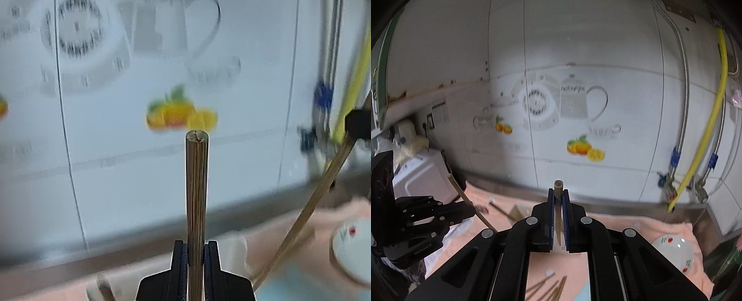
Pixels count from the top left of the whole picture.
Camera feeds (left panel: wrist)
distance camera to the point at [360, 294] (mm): 417
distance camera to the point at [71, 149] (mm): 341
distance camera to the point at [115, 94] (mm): 342
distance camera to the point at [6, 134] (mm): 300
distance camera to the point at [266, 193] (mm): 510
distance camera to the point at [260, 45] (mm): 398
